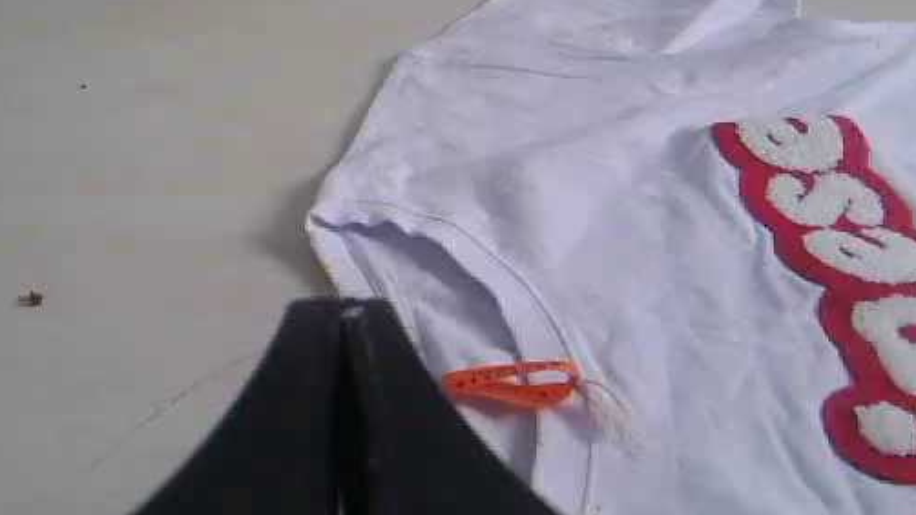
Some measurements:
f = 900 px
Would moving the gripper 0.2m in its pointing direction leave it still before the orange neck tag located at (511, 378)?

No

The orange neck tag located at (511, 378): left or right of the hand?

Right

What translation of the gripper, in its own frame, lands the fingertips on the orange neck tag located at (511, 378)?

Right by 0.061m / down by 0.128m / forward by 0.171m

